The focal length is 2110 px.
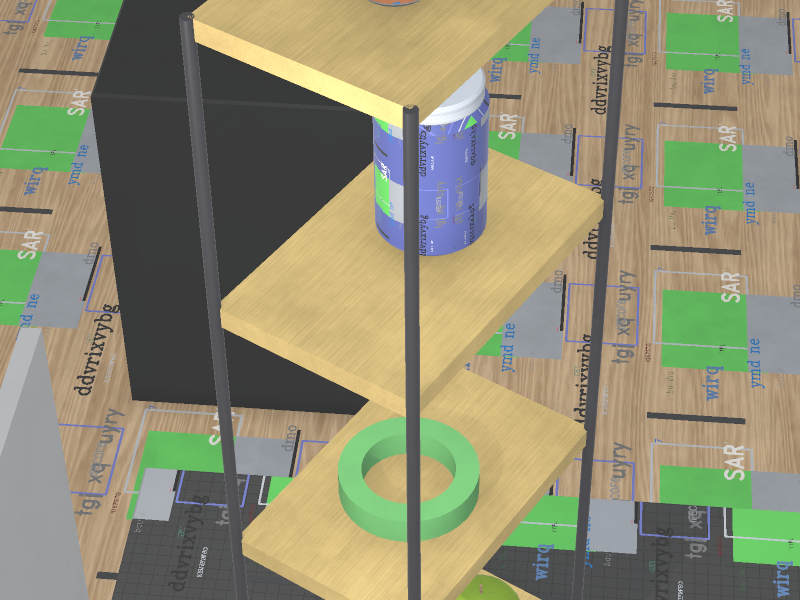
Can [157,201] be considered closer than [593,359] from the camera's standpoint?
No

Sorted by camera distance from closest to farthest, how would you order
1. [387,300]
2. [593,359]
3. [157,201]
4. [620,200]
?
[387,300] → [593,359] → [157,201] → [620,200]

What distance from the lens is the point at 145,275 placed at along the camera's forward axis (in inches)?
124.44

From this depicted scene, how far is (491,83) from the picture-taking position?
3952mm

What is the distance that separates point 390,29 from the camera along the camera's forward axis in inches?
51.80

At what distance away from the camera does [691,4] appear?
4.132m

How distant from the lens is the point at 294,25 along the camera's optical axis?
1320 mm

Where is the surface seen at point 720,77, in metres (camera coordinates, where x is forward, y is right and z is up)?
(3.959, 0.601, 0.417)

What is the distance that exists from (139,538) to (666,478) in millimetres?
1369

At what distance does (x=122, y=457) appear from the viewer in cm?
326.6

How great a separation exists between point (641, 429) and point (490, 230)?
1788 mm

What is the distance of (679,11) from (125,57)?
58.03 inches

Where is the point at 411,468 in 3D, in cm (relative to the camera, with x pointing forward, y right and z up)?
(146.6, 0.8, -11.7)

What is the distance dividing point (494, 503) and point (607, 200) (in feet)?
0.906

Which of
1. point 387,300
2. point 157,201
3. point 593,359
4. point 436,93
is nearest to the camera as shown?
point 436,93

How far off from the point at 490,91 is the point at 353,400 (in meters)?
0.871

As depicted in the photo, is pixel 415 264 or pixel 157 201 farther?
pixel 157 201

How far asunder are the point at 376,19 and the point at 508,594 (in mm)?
701

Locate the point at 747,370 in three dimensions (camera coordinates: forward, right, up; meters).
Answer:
(3.392, 0.559, -0.113)

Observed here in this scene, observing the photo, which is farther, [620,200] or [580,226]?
[620,200]

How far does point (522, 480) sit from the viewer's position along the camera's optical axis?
1.712 meters

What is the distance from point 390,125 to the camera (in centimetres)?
146.1

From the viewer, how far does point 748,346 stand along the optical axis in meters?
3.432
